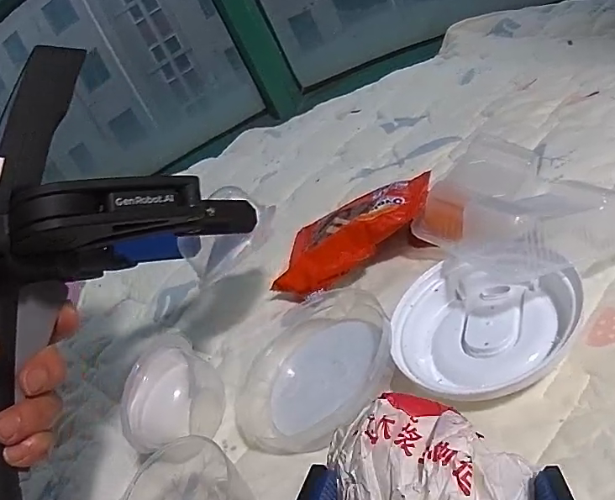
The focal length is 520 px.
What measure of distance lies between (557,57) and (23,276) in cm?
54.0

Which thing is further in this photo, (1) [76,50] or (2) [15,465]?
(1) [76,50]

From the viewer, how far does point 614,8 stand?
55.0 centimetres

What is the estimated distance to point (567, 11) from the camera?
1.984 feet

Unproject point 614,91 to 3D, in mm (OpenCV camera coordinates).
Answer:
(257, -153, 386)

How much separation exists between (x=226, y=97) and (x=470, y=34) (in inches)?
14.28

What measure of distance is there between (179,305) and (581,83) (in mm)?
413

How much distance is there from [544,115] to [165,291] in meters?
0.365

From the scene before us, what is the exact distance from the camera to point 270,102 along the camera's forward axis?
74.9cm

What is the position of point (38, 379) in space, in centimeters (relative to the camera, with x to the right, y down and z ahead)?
(-12.3, 4.9, 20.3)

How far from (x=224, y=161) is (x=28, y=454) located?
541 mm

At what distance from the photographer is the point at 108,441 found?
1.091ft

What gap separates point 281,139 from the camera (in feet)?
2.150

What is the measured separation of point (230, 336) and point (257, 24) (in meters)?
0.504

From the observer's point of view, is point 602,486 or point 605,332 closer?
point 602,486

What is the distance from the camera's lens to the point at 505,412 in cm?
19.9

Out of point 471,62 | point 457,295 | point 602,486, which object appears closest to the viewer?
point 602,486

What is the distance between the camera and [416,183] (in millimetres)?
350

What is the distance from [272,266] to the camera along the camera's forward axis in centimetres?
40.2

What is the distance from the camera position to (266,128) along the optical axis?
729 millimetres

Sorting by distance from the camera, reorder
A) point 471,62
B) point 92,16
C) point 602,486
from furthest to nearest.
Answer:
point 92,16, point 471,62, point 602,486

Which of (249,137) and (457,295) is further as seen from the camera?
(249,137)

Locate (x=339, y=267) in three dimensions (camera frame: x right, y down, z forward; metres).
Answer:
(0.019, 0.011, 0.319)
